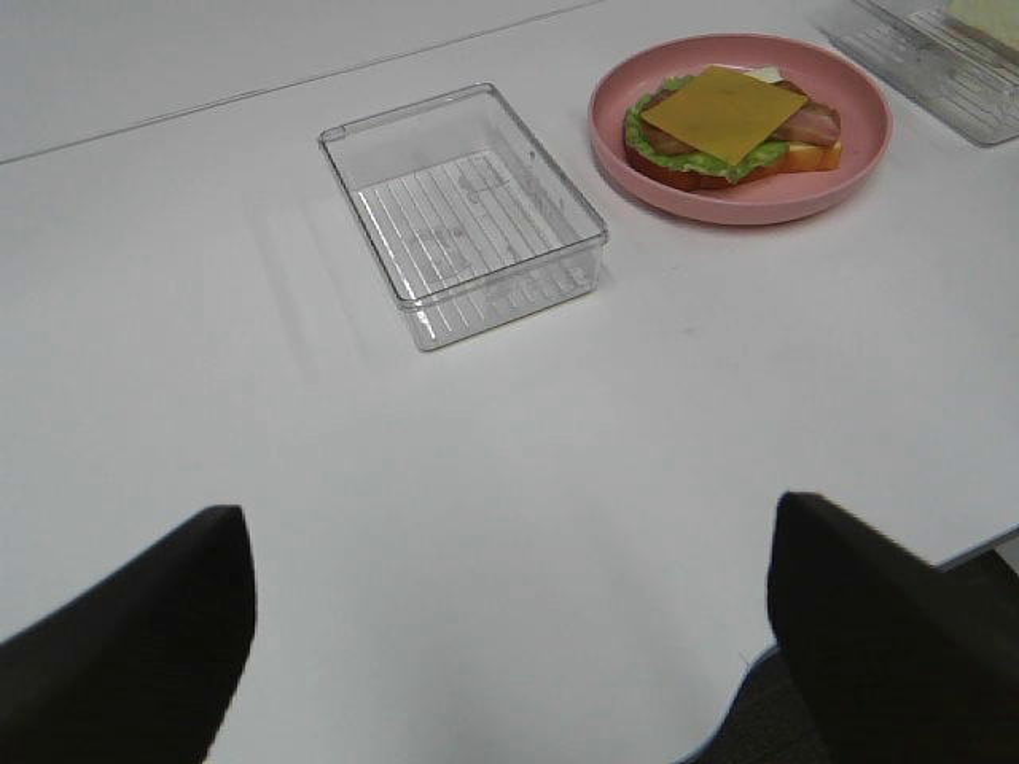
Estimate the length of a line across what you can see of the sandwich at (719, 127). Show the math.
Actual size ~ 14.9 cm
Edges: (624, 133), (840, 121)
Apparent size = sqrt((840 - 624)**2 + (133 - 121)**2) = 216 px
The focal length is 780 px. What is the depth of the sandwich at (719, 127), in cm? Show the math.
Distance from the camera = focal length * actual size / apparent size = 780 * 14.9 / 216 = 53.8 cm
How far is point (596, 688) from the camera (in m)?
0.344
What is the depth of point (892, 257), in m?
0.504
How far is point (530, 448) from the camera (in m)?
0.427
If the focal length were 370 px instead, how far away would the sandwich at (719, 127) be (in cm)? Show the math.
Distance from the camera = focal length * actual size / apparent size = 370 * 14.9 / 216 = 25.5 cm
